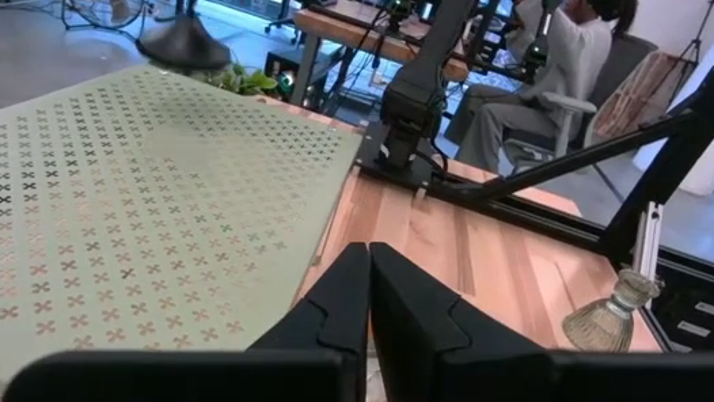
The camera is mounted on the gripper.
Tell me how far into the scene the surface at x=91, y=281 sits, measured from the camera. 0.19 m, roughly.
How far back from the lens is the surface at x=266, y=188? Estimated at 0.30 m.
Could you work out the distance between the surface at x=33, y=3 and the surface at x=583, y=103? 4.45 m
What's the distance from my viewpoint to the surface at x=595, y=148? Its depth is about 0.66 m.
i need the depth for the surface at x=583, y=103 I'd say 2.18 m.
